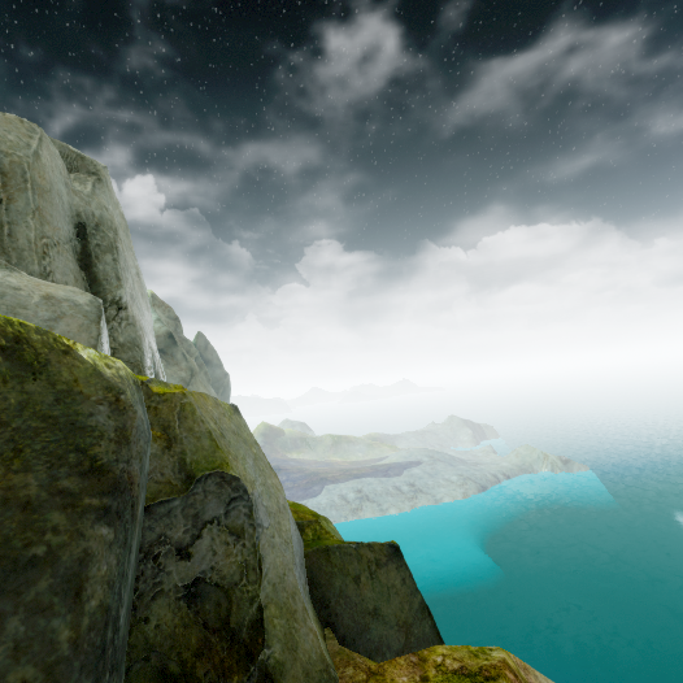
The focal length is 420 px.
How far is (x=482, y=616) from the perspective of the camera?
122 ft

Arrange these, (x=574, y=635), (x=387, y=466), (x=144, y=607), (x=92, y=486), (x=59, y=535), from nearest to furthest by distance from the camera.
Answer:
(x=59, y=535), (x=92, y=486), (x=144, y=607), (x=574, y=635), (x=387, y=466)

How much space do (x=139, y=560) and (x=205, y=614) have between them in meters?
1.63

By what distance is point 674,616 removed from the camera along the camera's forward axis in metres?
39.3

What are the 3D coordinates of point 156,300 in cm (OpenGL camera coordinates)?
(-2805, 590, -6317)

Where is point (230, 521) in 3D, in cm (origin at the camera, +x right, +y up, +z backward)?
(-236, -385, -861)

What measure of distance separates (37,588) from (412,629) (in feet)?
44.0

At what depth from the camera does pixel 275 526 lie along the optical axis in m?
9.71

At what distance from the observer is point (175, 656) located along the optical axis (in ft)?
22.4

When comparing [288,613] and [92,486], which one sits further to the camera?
[288,613]

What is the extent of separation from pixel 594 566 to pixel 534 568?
727 cm

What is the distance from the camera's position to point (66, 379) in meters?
1.04

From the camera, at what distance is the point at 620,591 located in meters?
44.5

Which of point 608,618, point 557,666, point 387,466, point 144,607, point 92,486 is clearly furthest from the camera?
point 387,466

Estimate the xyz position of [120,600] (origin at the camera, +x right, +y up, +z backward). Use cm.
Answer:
(-54, -64, -98)

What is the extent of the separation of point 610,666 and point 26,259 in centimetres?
4819

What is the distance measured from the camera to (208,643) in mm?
7148

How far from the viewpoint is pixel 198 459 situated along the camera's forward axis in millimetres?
8491

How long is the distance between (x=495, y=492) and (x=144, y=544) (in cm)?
5773

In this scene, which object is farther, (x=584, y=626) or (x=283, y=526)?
(x=584, y=626)

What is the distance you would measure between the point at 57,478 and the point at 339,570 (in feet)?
39.4

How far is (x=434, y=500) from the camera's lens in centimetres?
5287

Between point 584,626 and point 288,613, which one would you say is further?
point 584,626
